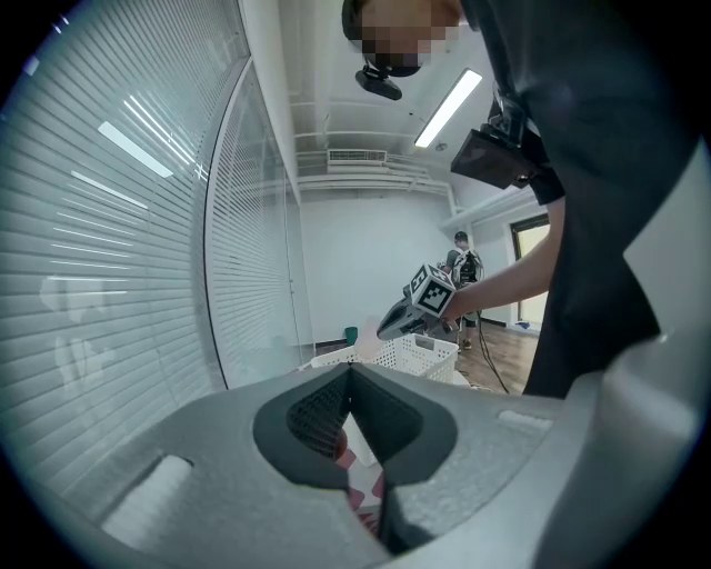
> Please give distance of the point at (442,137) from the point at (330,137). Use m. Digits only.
1.797
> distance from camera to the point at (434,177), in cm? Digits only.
275.5
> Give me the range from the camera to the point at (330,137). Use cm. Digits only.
207.0
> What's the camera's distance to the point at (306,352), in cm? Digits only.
182.8
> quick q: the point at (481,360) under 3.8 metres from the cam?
yes
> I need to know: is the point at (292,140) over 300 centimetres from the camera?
no
